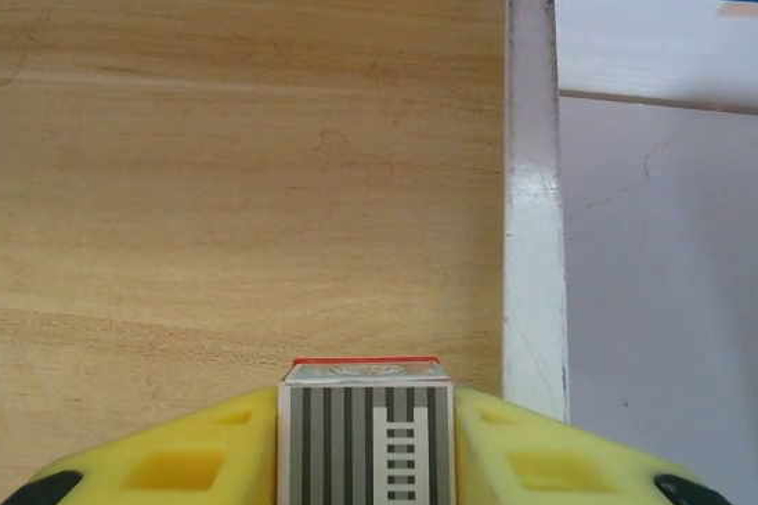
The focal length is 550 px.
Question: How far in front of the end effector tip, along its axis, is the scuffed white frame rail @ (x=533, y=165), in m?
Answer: ~0.040 m.

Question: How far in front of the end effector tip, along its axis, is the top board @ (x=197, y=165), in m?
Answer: ~0.068 m.

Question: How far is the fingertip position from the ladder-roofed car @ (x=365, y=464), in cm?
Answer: ~1.7 cm.

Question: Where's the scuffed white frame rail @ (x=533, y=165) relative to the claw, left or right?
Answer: Right.

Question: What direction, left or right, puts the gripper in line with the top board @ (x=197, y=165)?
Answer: Left.

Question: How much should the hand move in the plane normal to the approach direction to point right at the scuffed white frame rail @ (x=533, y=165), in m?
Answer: 0.035 m to the right, 0.031 m up.

